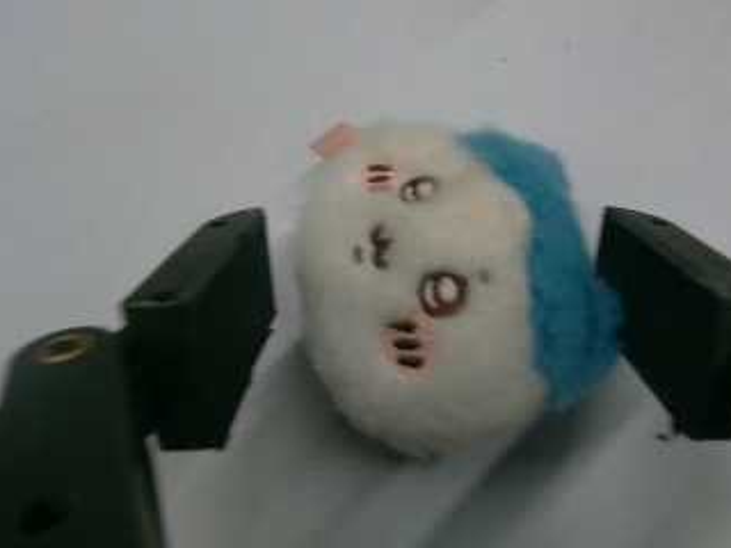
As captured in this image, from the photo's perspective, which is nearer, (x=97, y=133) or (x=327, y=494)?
(x=327, y=494)

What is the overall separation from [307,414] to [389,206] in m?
0.047

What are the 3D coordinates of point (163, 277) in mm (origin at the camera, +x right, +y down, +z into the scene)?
(-30, 1, 77)

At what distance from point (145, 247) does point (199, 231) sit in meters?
0.044

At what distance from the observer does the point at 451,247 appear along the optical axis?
8.7 centimetres

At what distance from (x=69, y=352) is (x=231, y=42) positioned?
123mm

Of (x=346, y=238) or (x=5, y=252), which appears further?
(x=5, y=252)

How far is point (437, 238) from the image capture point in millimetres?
88

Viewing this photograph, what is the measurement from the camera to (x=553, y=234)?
3.25 inches

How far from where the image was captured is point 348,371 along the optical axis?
86 mm

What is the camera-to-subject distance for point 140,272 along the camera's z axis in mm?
124

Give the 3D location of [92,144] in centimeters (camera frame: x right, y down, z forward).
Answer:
(-7.7, -3.7, 14.6)

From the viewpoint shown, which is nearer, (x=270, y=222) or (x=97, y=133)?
(x=270, y=222)

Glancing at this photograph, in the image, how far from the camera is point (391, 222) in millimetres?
92

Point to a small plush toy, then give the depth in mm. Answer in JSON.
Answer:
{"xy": [444, 293], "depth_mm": 86}

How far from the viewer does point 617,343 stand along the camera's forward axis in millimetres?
85

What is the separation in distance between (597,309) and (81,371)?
7.9 centimetres

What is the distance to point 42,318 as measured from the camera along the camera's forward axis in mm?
122
